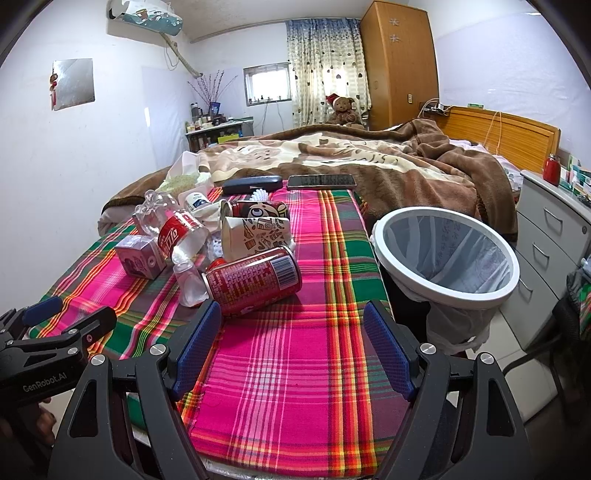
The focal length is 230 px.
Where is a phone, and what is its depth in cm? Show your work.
Position in the image: (321, 181)
Edge pixels: (287, 182), (355, 182)
Apparent span = 355 - 287 = 68 px
Actual span ~ 15.5 cm
Distance from the camera = focal length * actual span / apparent span = 230 * 15.5 / 68 = 52.4 cm
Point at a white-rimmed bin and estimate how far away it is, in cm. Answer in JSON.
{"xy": [447, 254], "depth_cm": 36.8}
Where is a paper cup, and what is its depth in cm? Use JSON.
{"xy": [255, 234], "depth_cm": 26.3}
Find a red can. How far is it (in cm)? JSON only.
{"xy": [253, 280], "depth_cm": 19.2}
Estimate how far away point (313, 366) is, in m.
0.161
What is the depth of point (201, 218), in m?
0.317
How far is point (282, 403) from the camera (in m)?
0.135
